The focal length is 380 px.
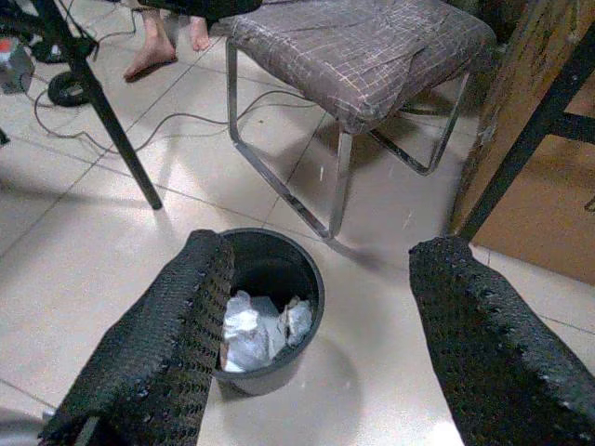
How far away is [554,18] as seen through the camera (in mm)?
643

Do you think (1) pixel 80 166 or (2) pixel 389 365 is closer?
(2) pixel 389 365

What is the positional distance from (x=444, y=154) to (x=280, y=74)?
1.874 ft

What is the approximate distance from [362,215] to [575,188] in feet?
1.40

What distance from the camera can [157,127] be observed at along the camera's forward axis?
1103mm

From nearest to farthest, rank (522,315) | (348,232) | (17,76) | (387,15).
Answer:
(522,315)
(387,15)
(348,232)
(17,76)

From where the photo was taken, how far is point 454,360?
79 millimetres

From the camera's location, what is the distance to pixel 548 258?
2.651ft

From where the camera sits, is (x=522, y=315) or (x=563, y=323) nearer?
(x=522, y=315)

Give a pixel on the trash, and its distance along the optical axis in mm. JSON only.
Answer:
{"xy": [255, 327], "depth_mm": 667}

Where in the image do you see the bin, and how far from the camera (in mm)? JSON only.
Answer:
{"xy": [265, 306], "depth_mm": 740}

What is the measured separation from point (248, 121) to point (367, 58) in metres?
0.58

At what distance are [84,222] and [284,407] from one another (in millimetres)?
648

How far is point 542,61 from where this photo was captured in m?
0.60

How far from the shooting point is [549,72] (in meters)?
0.55

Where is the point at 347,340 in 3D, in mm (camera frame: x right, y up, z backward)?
(98, -244, -756)

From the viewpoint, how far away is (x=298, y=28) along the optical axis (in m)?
0.67

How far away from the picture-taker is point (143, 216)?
3.048 feet

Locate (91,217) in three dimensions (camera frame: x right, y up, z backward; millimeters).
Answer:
(-511, 4, -927)
